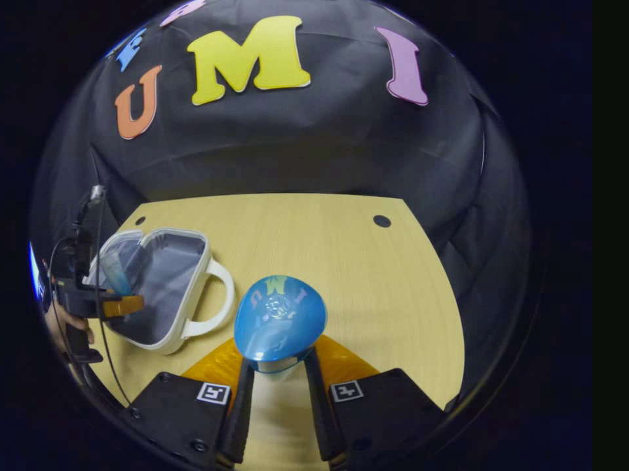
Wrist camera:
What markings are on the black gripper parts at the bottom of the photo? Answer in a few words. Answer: Black-and-white square tag markers
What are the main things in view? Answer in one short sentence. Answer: A wooden table, a glossy blue object held in a gripper, a white-rimmed container with a handle, a second gripper and colourful letters on a black cloth.
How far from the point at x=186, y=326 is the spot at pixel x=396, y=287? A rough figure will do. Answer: approximately 411 millimetres
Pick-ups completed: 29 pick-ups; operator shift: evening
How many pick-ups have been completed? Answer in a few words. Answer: 29 pick-ups
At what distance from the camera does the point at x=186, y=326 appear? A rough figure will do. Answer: approximately 240 millimetres
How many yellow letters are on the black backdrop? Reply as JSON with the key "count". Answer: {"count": 1}
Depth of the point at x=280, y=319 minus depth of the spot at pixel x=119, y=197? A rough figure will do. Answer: approximately -616 millimetres
